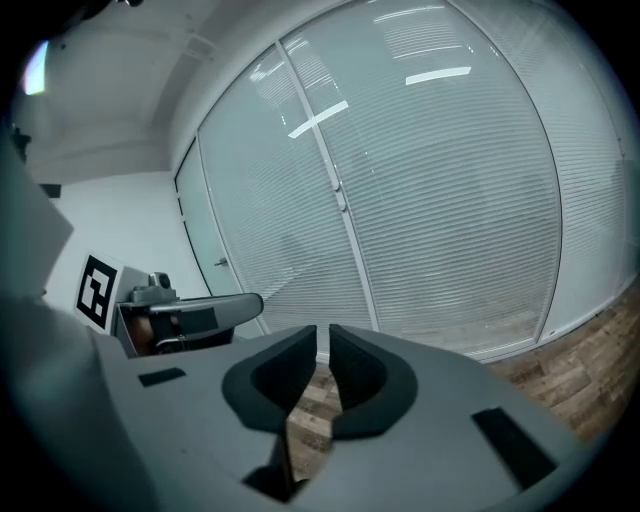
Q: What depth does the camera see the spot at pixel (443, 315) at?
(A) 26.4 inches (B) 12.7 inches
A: (A) 26.4 inches
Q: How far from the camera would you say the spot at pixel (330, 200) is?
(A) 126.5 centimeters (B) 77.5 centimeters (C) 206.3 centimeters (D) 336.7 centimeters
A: (B) 77.5 centimeters
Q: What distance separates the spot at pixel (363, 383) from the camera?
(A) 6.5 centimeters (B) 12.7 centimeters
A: (A) 6.5 centimeters
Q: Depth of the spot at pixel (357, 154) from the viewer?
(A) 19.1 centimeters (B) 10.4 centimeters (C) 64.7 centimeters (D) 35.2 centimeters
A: (C) 64.7 centimeters
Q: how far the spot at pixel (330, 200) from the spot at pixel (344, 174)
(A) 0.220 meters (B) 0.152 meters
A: (B) 0.152 meters
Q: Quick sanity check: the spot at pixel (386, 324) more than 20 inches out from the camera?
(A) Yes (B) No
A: (A) Yes
